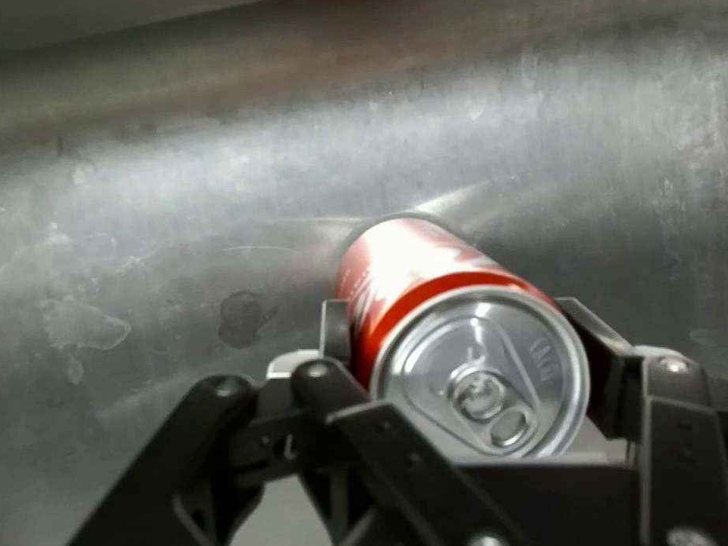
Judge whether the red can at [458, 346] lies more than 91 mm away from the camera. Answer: Yes
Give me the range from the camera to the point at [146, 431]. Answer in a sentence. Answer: The range from the camera to the point at [146, 431] is 246 mm.
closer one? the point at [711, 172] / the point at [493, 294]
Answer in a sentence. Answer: The nearer to the camera, of the point at [711, 172] and the point at [493, 294], is the point at [493, 294].
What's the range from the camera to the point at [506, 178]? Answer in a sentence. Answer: The distance from the camera to the point at [506, 178] is 229 mm.
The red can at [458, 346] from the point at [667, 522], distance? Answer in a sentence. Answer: From the red can at [458, 346] to the point at [667, 522] it is 71 mm.
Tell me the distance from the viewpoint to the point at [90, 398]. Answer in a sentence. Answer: The point at [90, 398] appears at a camera distance of 240 mm.
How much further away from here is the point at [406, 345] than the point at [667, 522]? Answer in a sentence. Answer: Along the optical axis, the point at [406, 345] is offset behind the point at [667, 522] by 67 mm.
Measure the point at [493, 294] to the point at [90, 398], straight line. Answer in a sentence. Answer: The distance from the point at [493, 294] to the point at [90, 398] is 185 mm.
